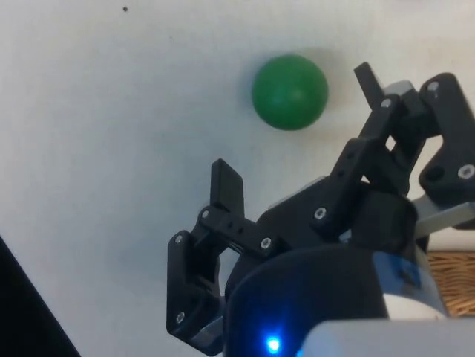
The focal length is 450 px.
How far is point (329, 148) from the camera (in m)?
0.313
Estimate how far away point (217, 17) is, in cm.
26.2
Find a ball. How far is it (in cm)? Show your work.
Position in the image: (289, 91)
Edge pixels: (251, 92), (328, 92)
Size in the image = 328 − 251 = 77 px
Real size ≈ 4.3 cm
Depth = focal length × real size ÷ size in the image = 450 × 4.3 ÷ 77 = 25.1 cm
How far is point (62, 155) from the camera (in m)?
0.338
